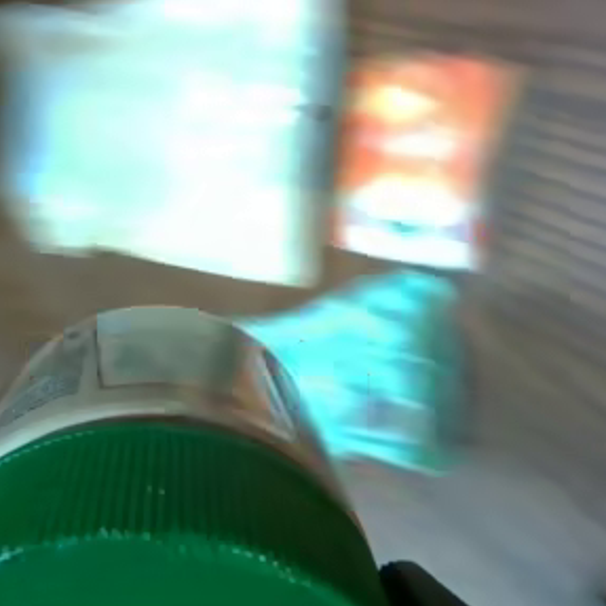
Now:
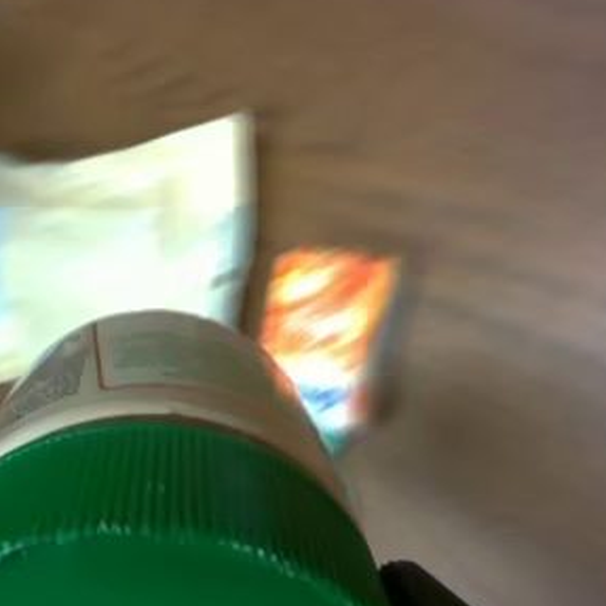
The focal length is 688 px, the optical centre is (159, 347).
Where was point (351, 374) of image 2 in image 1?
[460, 202]
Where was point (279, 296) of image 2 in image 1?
[374, 115]
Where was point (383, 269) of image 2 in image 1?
[500, 65]
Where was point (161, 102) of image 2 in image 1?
out of view
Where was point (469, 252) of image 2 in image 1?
out of view
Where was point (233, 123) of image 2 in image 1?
out of view
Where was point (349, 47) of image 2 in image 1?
out of view
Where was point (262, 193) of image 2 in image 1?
out of view
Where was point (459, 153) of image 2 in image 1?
out of view
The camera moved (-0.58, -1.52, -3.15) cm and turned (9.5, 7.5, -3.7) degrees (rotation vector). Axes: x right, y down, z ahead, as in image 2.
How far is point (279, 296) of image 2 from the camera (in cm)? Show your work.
Same point in image 1: (374, 115)
Lens distortion: small
With the camera's turn undone = (374, 115) rotated by (-9.5, -7.5, 3.7) degrees = (282, 252)
Disparity in y = 252 − 296 = -44 px
Pixels from centre = 252 − 347 = -95 px
Depth = (focal length × move down − pixels from centre × move ahead) ÷ disparity = (688 × (-1.52) − (-95) × (-3.15)) ÷ (-44) = (-1045.76 − 299.25) ÷ (-44) = -1345.01 ÷ (-44) = 30.6 cm
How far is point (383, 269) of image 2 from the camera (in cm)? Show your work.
Same point in image 1: (500, 65)
Lens distortion: small
With the camera's turn undone = (500, 65) rotated by (-9.5, -7.5, 3.7) degrees = (393, 219)
Disparity in y = 219 − 269 = -50 px
Pixels from centre = 219 − 347 = -128 px
Depth = (focal length × move down − pixels from centre × move ahead) ÷ disparity = (688 × (-1.52) − (-128) × (-3.15)) ÷ (-50) = (-1045.76 − 403.2) ÷ (-50) = -1448.96 ÷ (-50) = 29.0 cm
